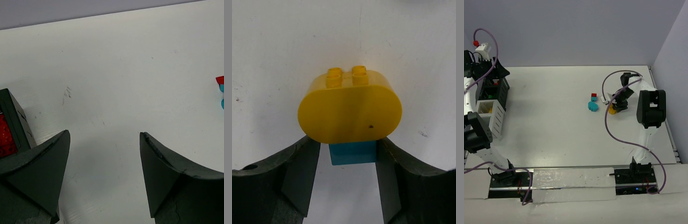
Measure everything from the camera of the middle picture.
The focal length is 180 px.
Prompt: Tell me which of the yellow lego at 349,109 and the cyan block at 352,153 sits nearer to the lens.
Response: yellow lego

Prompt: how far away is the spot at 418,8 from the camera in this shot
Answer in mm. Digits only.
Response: 109

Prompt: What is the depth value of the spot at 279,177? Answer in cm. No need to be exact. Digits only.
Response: 7

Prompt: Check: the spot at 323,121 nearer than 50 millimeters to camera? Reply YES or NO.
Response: NO.

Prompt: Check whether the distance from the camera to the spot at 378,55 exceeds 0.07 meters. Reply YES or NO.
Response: YES.

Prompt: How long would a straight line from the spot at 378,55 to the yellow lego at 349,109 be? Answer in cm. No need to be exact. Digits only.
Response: 5

